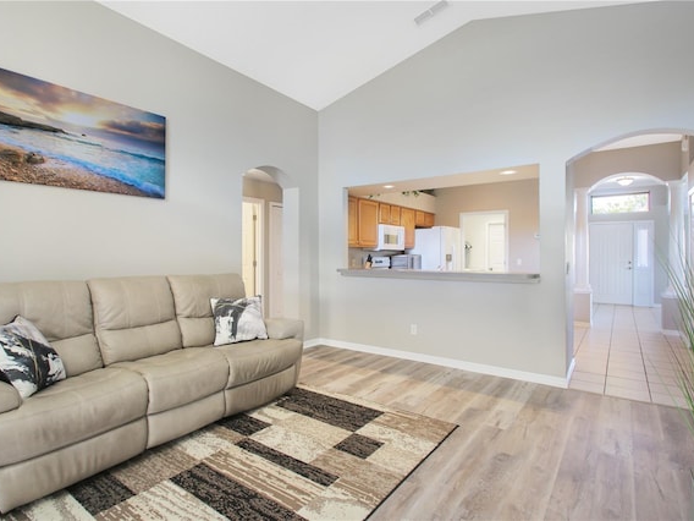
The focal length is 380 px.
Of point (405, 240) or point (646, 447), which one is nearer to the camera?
point (646, 447)

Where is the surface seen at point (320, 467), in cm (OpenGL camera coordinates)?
(-15, -117, -217)

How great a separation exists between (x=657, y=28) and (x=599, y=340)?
152 inches

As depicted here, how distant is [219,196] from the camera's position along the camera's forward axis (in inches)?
152

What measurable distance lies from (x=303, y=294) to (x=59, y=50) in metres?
3.23

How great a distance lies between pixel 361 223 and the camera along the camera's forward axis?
5.90m

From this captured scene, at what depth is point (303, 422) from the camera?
2.74 m

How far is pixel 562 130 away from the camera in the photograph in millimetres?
3381

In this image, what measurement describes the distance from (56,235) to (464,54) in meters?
3.98

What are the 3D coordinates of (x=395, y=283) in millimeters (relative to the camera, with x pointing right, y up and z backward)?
(575, -267, -4511)

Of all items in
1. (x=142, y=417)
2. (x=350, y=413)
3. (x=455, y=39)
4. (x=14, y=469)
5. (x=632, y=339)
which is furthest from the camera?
(x=632, y=339)

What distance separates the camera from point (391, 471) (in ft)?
7.00

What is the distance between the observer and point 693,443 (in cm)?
240

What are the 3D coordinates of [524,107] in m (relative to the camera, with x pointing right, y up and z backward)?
(1.68, 1.44, -3.57)

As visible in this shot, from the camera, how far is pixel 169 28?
10.9ft

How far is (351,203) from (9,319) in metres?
4.20

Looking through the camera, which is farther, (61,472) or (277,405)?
(277,405)

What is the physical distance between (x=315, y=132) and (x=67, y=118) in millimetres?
2842

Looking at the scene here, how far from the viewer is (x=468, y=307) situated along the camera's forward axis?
398cm

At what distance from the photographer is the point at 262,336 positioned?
10.6 ft

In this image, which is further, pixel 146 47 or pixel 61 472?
pixel 146 47

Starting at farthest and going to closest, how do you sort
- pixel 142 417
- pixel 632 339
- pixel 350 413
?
pixel 632 339 > pixel 350 413 > pixel 142 417

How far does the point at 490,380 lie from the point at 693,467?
5.35ft
